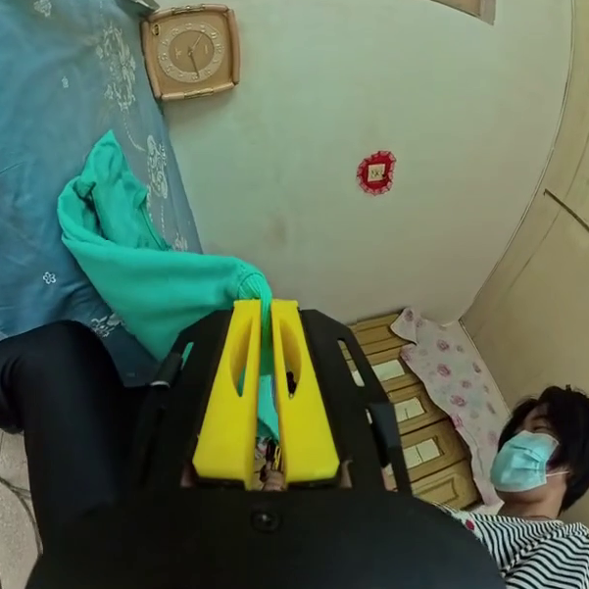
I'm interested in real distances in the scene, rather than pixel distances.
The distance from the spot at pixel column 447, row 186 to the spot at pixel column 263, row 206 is 1.31 m.
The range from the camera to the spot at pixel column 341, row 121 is 1.28 m.
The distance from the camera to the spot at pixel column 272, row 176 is 1.43 m.
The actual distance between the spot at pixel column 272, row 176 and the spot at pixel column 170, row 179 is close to 0.59 m.
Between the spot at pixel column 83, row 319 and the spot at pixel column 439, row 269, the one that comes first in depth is the spot at pixel column 83, row 319.
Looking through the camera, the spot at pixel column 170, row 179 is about 1.03 m away.
